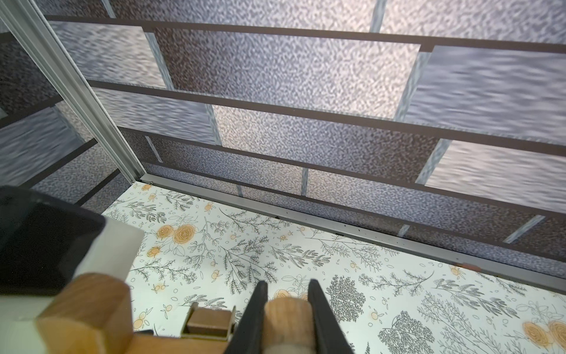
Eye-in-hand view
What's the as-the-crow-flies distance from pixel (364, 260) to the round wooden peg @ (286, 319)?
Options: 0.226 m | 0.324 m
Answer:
0.324 m
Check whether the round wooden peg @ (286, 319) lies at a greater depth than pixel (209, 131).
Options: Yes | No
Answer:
No
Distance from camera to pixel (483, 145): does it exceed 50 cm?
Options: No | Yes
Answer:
No
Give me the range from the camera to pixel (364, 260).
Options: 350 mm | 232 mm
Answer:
350 mm
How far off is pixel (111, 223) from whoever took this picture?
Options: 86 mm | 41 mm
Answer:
86 mm
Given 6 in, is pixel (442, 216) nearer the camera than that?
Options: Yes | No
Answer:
No
